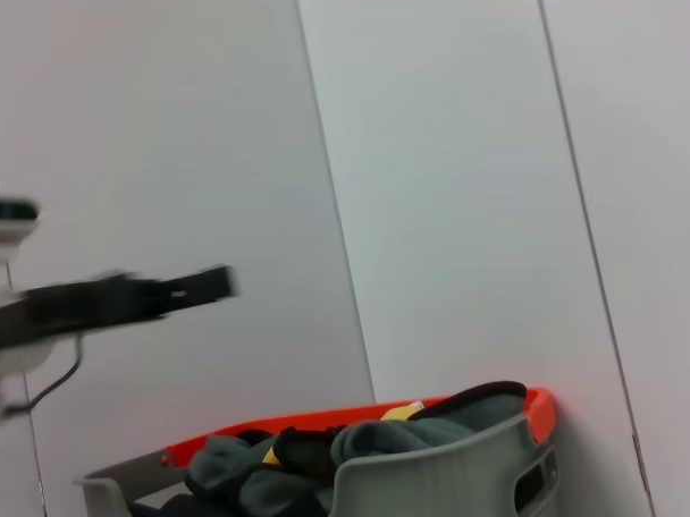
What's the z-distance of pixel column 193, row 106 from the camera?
78.2 centimetres
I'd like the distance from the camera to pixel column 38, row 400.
64.8 centimetres
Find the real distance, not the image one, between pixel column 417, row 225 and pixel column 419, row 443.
33.5 centimetres
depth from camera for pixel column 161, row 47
77.5 centimetres
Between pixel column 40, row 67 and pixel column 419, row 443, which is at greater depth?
Pixel column 40, row 67
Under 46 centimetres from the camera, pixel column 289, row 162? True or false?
False
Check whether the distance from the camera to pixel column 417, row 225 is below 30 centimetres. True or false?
False
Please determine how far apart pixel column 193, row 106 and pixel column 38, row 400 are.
35.3 centimetres
